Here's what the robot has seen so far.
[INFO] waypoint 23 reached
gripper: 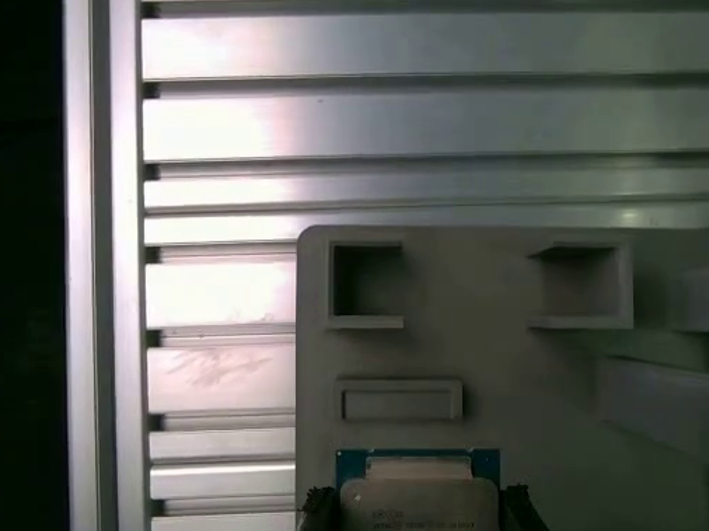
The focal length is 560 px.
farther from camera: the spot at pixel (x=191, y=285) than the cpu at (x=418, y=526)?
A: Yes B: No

A

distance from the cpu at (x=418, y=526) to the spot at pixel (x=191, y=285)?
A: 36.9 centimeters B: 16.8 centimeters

B

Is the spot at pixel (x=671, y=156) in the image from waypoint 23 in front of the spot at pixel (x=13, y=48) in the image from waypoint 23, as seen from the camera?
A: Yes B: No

A

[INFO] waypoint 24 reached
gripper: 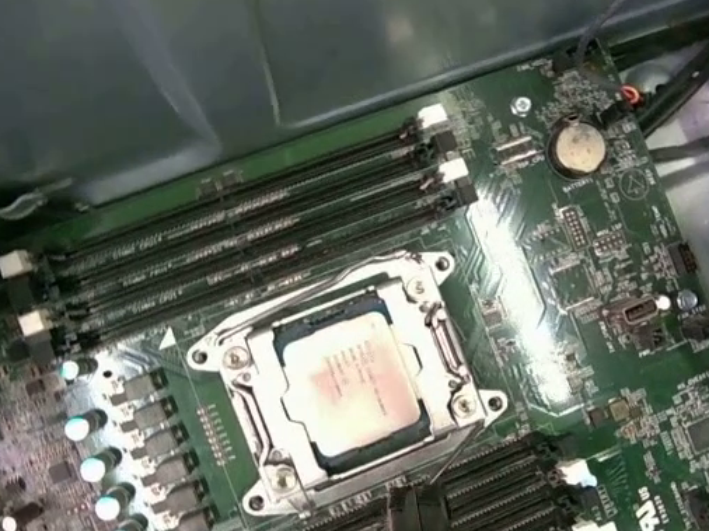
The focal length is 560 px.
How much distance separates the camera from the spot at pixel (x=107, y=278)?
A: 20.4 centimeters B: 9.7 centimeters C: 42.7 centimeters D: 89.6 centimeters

A

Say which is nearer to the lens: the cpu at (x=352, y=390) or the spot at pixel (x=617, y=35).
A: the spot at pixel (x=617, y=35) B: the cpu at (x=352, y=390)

B

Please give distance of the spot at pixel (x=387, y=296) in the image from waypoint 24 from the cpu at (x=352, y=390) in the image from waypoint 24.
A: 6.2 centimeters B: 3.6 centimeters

B

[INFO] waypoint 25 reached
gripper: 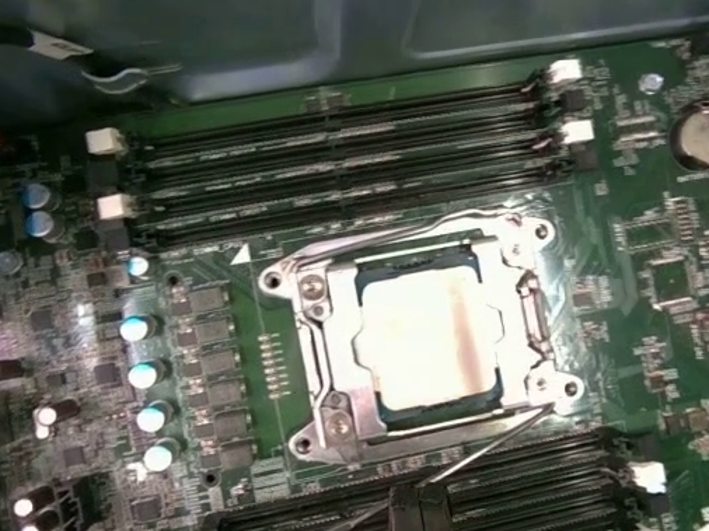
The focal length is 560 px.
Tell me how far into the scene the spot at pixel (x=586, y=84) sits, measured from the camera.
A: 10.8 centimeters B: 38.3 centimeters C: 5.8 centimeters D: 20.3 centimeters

D

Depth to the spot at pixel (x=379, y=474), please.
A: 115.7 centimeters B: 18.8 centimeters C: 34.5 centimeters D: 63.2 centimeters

B

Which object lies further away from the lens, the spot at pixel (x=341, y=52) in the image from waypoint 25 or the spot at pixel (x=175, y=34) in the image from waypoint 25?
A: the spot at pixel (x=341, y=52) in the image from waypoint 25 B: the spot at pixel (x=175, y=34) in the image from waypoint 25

A

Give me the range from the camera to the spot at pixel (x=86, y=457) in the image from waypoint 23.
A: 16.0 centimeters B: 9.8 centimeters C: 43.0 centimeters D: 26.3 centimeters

D

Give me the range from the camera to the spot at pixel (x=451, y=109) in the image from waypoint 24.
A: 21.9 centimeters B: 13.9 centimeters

A

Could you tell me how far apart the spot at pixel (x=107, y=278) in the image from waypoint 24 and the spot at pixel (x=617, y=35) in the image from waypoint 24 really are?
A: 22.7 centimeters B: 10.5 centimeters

A

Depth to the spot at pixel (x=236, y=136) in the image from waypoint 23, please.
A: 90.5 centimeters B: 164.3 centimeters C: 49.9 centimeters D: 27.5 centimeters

D

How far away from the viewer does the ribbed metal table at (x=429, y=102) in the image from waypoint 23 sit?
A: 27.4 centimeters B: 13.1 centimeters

A

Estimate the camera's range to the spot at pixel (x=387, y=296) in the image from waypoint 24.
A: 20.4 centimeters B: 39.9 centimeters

A

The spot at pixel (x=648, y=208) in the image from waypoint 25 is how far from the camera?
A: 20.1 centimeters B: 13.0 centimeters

A

